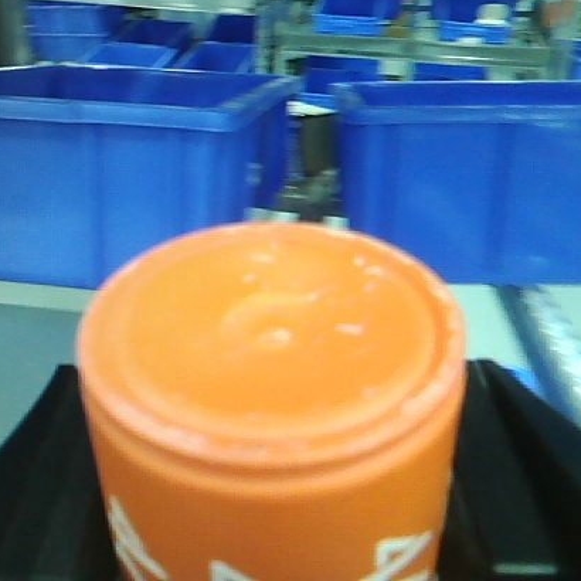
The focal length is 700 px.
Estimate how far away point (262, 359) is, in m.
0.079
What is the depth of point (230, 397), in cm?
7.4
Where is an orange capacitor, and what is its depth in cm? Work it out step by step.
Pixel: (271, 326)
Edges: (82, 401), (464, 401)
Apparent size = 464 - 82 = 382 px
Physical size ~ 4.4 cm
Depth = focal length * physical size / apparent size = 700 * 4.4 / 382 = 8.1 cm
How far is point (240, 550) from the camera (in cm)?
7.2
